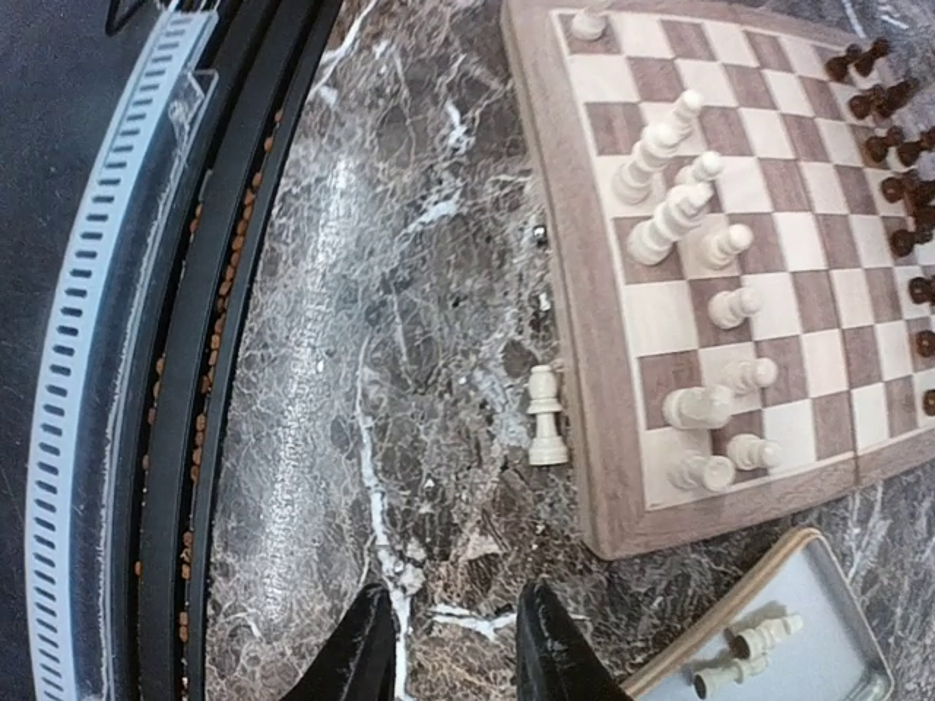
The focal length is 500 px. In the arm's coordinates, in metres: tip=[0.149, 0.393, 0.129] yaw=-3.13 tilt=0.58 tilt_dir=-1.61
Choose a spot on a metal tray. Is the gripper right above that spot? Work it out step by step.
Metal tray: pixel (833, 660)
Going straight down, the gripper lands at: (447, 507)
Gap right in the picture: about 0.230 m
Gap up in the picture: about -0.119 m
Picture right, in the arm's axes = (cos(yaw), sin(yaw)) = (cos(-3.13), sin(-3.13)) = (-1.000, -0.012)
Picture up, in the arm's axes = (-sin(yaw), cos(yaw)) = (0.012, -1.000)
Move = gap right * picture right + gap up * picture up = 0.230 * (-1.000, -0.012) + (-0.119) * (0.012, -1.000) = (-0.231, 0.116) m
Target = tip + move = (0.149, 0.393) + (-0.231, 0.116) = (-0.082, 0.509) m
Length of the move = sqrt((-0.231)^2 + 0.116^2) = 0.258 m
Lined up (within 0.02 m)? 0.258 >= 0.02, so no
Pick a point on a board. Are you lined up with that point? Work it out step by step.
Board: pixel (839, 320)
Going straight down, the gripper lands at: (447, 507)
Gap right in the picture: about 0.195 m
Gap up in the picture: about 0.081 m
Picture right, in the arm's axes = (cos(yaw), sin(yaw)) = (cos(-3.13), sin(-3.13)) = (-1.000, -0.012)
Picture up, in the arm's axes = (-sin(yaw), cos(yaw)) = (0.012, -1.000)
Move = gap right * picture right + gap up * picture up = 0.195 * (-1.000, -0.012) + 0.081 * (0.012, -1.000) = (-0.194, -0.083) m
Target = tip + move = (0.149, 0.393) + (-0.194, -0.083) = (-0.045, 0.310) m
Length of the move = sqrt((-0.194)^2 + (-0.083)^2) = 0.211 m
Lined up (within 0.02 m)? 0.211 >= 0.02, so no
